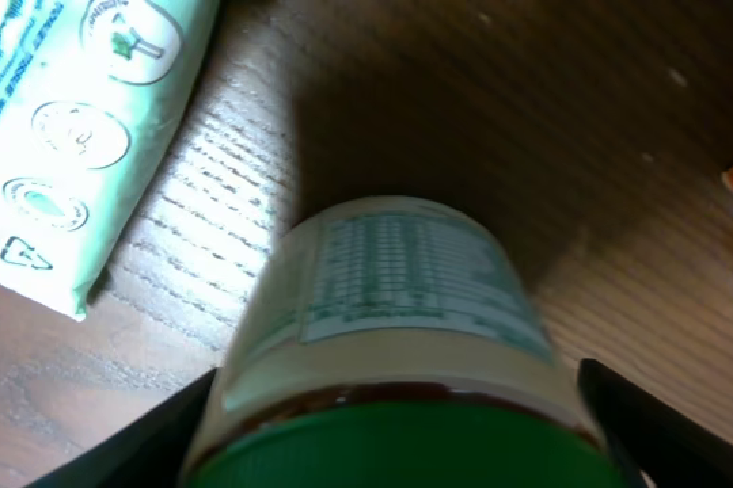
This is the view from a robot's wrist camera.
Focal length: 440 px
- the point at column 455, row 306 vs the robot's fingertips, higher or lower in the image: higher
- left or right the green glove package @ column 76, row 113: left
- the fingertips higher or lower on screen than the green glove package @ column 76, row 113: lower
